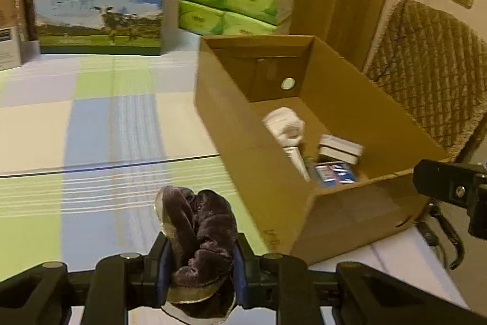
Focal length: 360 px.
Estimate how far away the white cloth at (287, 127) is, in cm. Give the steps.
Physical span ~ 5.8 cm
Edges: (274, 110), (299, 142)
Span in pixels = sqrt((299 - 274)**2 + (142 - 110)**2) = 41 px
Depth = focal length * physical span / span in pixels = 360 * 5.8 / 41 = 50.9 cm
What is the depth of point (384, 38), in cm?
90.1
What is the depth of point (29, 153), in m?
0.476
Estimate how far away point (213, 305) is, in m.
0.133
